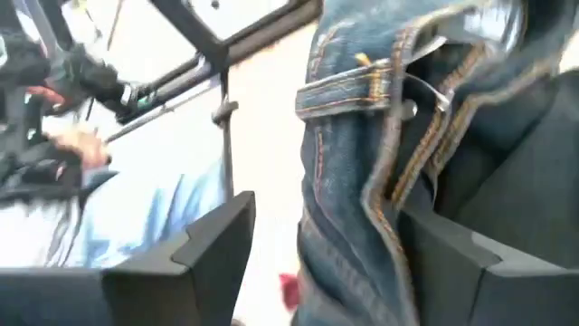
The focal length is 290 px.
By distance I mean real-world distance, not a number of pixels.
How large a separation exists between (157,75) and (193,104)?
0.534 feet

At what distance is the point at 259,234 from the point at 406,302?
0.307 m

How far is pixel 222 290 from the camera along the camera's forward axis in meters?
0.079

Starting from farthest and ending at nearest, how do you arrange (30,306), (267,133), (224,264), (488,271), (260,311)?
(267,133) > (260,311) > (224,264) > (488,271) > (30,306)

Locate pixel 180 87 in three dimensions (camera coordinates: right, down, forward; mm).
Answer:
(-225, -159, 607)

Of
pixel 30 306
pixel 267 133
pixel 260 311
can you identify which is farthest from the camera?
pixel 267 133

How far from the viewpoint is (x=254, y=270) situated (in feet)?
1.173

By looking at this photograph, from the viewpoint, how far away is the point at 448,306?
2.75 inches

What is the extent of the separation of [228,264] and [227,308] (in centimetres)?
1.3

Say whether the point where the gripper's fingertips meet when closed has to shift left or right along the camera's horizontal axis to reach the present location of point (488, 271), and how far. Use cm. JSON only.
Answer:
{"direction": "right", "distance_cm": 2.9}

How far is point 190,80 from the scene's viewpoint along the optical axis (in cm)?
59.6

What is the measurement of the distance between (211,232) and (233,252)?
0.019m

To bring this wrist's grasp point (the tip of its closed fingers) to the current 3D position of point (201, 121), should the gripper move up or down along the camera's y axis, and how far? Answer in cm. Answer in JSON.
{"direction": "up", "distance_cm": 9.6}

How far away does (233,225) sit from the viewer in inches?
3.37

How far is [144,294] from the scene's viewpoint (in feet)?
0.143

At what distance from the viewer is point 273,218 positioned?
37.8 centimetres

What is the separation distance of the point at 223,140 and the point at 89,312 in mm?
464

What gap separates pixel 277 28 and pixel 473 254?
0.543 m

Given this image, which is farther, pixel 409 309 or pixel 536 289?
pixel 409 309

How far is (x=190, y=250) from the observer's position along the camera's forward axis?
6.3 centimetres

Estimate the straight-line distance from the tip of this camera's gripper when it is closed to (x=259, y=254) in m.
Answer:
0.276

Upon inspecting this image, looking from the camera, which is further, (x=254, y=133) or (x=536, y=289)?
(x=254, y=133)

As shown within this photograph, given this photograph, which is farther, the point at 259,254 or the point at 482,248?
the point at 259,254

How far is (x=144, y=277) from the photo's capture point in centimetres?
4.3

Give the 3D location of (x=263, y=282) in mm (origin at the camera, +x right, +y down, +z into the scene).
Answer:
(-29, 140, 345)

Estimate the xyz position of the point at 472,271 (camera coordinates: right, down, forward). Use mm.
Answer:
(39, 23, 62)

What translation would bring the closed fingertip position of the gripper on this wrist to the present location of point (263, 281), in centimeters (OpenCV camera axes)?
(-4.0, 12.0, 23.6)
